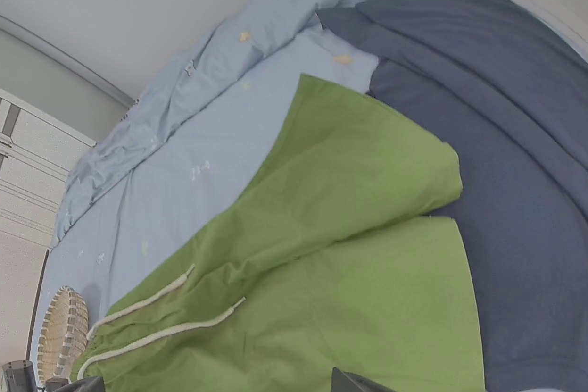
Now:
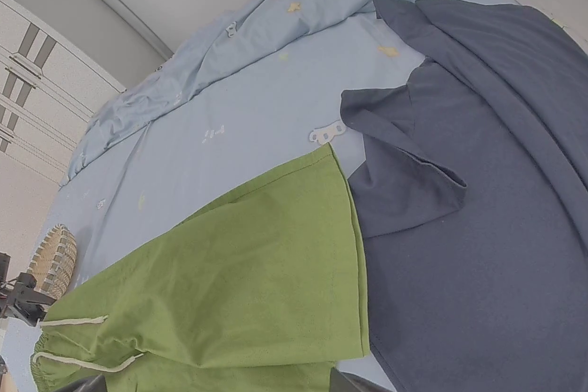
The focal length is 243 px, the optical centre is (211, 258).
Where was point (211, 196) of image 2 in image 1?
hidden
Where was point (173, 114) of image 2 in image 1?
[152, 159]
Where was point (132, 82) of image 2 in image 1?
[101, 135]
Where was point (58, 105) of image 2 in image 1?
[33, 170]
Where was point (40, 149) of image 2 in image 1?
[23, 216]
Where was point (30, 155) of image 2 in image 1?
[13, 223]
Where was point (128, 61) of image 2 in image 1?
[93, 115]
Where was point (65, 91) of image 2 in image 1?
[38, 155]
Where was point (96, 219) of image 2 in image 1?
[100, 274]
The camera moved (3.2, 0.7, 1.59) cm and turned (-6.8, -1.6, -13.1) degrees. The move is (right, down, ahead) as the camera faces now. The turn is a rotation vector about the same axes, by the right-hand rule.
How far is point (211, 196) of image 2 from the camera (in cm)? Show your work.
Match in image 1: hidden, so can't triangulate
Estimated depth ≈ 36.1 cm
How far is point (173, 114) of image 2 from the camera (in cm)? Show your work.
Match in image 1: (152, 159)
Lens distortion: too large to triangulate
Estimated depth ≈ 60.1 cm
